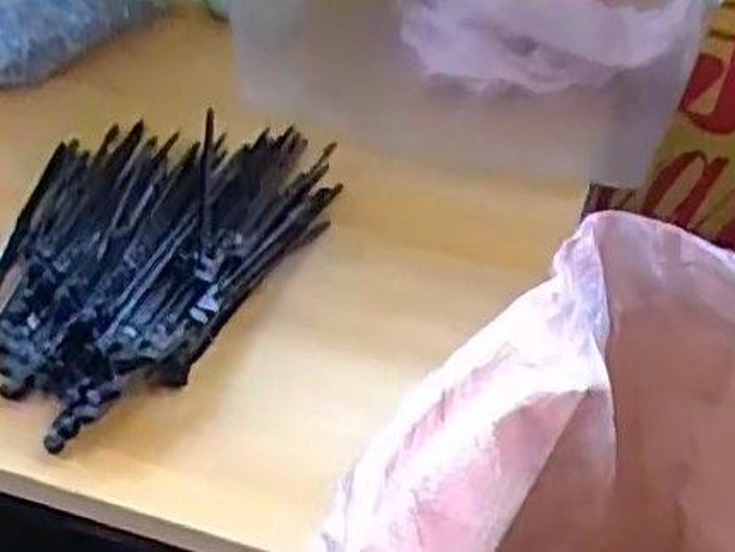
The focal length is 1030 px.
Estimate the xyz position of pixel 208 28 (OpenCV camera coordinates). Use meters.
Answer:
(-0.108, -0.168, 0.705)

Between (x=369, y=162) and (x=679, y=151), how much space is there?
0.345 m

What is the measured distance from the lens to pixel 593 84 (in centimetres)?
71.3

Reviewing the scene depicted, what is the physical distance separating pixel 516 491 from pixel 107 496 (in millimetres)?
157

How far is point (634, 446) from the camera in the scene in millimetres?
566

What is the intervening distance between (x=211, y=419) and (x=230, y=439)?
14 millimetres

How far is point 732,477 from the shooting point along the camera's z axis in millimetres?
554

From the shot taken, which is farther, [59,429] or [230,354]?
[230,354]

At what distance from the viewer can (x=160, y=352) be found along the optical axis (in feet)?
1.362

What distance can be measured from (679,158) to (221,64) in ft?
1.297

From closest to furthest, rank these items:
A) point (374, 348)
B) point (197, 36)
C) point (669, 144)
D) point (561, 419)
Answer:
point (561, 419) → point (374, 348) → point (197, 36) → point (669, 144)

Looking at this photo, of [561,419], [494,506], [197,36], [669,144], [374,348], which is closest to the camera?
[494,506]

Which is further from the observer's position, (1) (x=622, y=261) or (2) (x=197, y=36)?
(2) (x=197, y=36)

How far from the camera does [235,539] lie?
1.215 ft

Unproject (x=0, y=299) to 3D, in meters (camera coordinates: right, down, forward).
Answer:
(-0.161, 0.010, 0.460)

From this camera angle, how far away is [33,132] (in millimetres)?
590

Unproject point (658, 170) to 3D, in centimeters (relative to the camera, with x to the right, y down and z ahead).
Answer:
(24.7, -8.9, 86.6)

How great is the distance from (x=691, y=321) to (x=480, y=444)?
0.208m

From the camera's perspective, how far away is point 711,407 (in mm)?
528

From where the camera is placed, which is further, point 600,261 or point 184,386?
point 600,261

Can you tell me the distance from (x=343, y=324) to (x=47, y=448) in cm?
14.4

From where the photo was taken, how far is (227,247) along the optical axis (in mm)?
468

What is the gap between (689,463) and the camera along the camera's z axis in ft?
1.832
